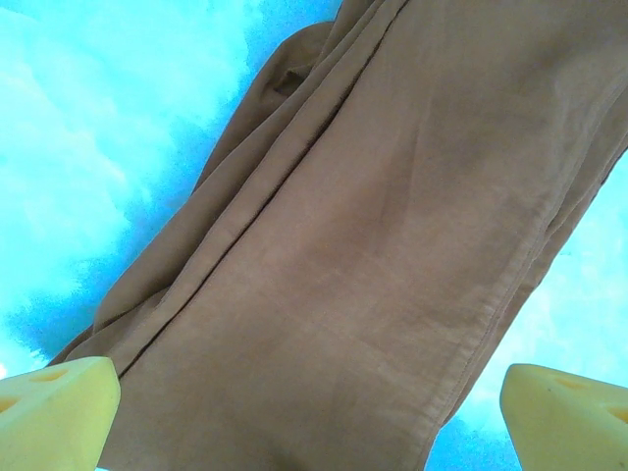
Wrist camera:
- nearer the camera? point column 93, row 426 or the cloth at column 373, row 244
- Point column 93, row 426.
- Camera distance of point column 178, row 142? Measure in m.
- 0.212 m.
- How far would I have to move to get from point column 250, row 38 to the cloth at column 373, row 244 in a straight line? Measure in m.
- 0.141 m.
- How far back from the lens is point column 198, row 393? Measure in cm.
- 21.6 cm.
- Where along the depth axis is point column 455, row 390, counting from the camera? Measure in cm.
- 26.0 cm.
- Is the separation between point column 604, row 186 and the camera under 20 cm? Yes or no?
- No.
